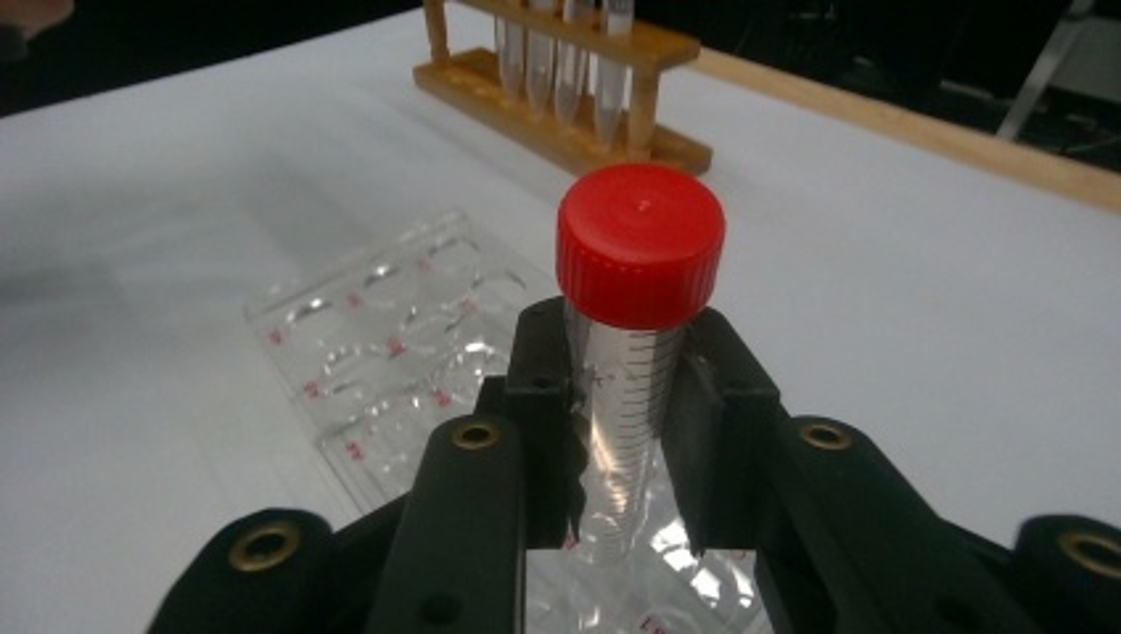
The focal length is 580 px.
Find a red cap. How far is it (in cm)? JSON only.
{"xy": [641, 223], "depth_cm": 5.8}
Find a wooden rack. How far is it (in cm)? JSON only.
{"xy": [456, 75], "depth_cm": 43.5}
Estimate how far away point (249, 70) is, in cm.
48.5
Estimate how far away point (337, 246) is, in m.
0.307
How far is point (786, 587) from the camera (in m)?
0.068
